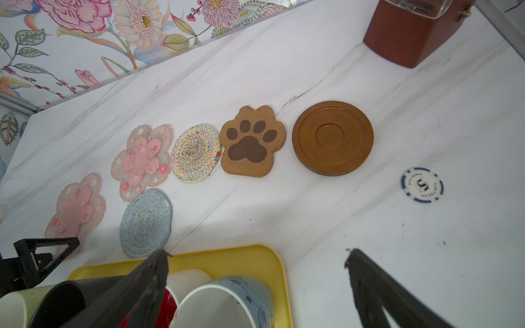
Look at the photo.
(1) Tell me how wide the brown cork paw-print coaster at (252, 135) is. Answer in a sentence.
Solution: In reality, the brown cork paw-print coaster at (252, 135) is 4.5 in wide.
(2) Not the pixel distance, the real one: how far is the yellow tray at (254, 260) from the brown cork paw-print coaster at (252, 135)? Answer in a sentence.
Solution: Going straight from the yellow tray at (254, 260) to the brown cork paw-print coaster at (252, 135) covers 6.8 in.
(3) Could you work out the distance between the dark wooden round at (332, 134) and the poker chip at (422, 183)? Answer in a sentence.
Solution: As the crow flies, the dark wooden round at (332, 134) to the poker chip at (422, 183) is 4.6 in.
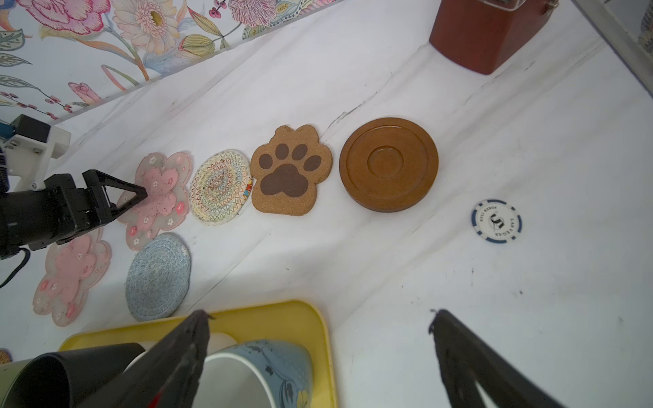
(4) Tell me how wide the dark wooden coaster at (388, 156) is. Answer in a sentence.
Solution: In reality, the dark wooden coaster at (388, 156) is 4.2 in wide.
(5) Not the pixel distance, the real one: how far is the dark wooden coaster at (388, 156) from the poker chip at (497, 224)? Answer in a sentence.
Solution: Going straight from the dark wooden coaster at (388, 156) to the poker chip at (497, 224) covers 4.8 in.
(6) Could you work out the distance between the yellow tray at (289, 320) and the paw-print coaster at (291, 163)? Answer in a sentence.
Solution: As the crow flies, the yellow tray at (289, 320) to the paw-print coaster at (291, 163) is 6.9 in.
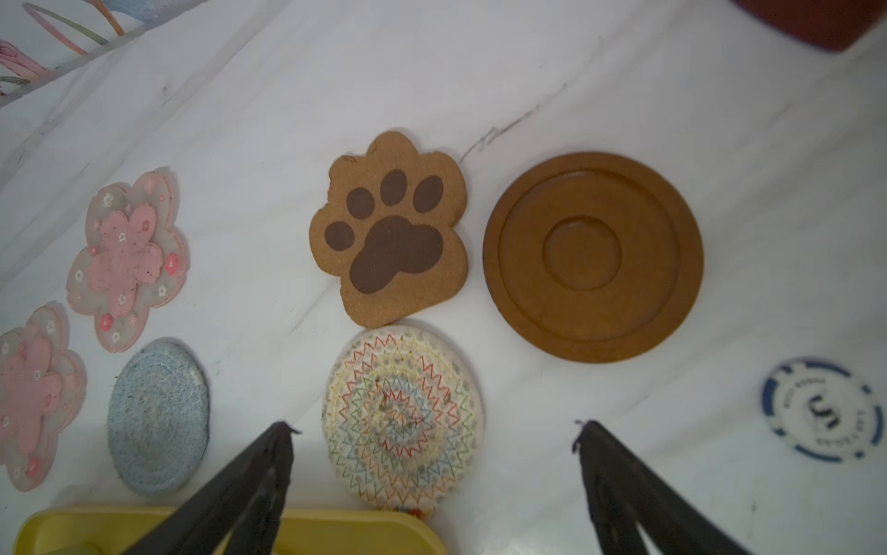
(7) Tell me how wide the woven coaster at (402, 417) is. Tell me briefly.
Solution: In reality, the woven coaster at (402, 417) is 4.1 in wide.
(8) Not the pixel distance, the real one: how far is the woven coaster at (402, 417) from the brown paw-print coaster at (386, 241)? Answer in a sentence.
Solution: Going straight from the woven coaster at (402, 417) to the brown paw-print coaster at (386, 241) covers 4.1 in.
